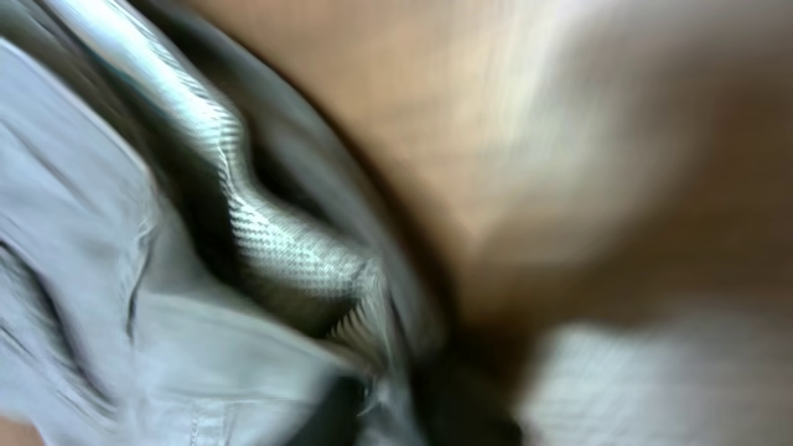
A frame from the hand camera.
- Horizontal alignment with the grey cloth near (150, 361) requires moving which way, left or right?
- The answer is left.
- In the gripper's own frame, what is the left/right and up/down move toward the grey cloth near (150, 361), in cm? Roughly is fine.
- It's 10 cm left and 5 cm down.
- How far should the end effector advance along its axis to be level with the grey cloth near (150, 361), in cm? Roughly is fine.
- The grey cloth near (150, 361) is 6 cm ahead.
